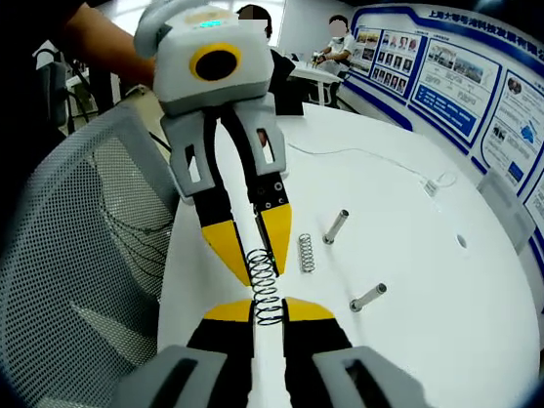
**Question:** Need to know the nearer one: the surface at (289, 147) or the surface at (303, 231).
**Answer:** Comparing the surface at (289, 147) and the surface at (303, 231), the smaller distance from the camera belongs to the surface at (303, 231).

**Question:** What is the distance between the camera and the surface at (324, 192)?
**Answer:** From the viewpoint of this photo, the surface at (324, 192) is 35.8cm away.

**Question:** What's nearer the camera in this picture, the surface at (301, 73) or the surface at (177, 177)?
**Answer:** Between the surface at (301, 73) and the surface at (177, 177), the one more in the foreground is the surface at (177, 177).

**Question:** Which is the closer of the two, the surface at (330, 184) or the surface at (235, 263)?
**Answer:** In this photo, of the surface at (330, 184) and the surface at (235, 263), the one closer to the camera is the surface at (235, 263).

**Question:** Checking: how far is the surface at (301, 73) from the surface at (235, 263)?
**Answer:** The Euclidean distance from the surface at (301, 73) to the surface at (235, 263) measures 221.6cm.

